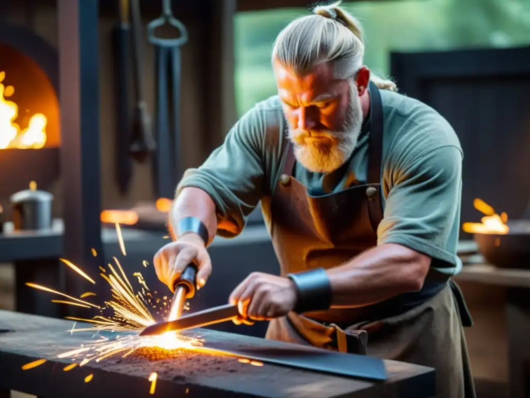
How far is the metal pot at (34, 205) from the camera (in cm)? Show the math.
Edge pixels: (31, 181), (31, 230)
Physical size ≈ 26.9 cm
Apparent size = 230 - 181 = 49 px
Focal length ≈ 850 px
Depth = focal length · physical size / apparent size = 850 · 26.9 / 49 = 466.6 cm
